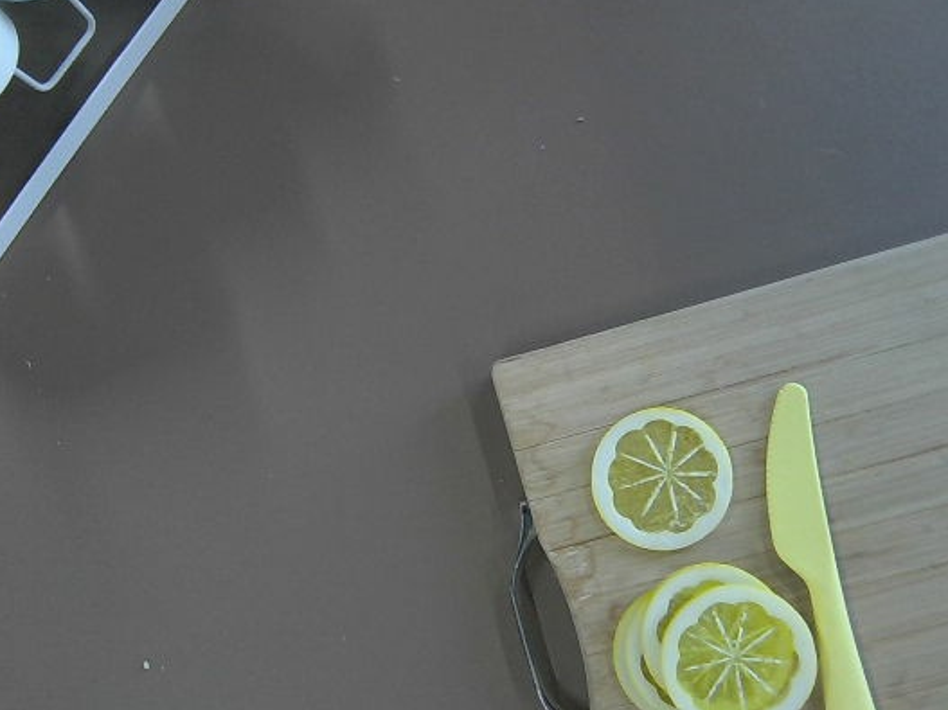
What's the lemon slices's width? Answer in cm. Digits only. 5.8
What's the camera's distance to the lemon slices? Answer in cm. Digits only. 34.6
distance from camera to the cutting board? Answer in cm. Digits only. 35.0
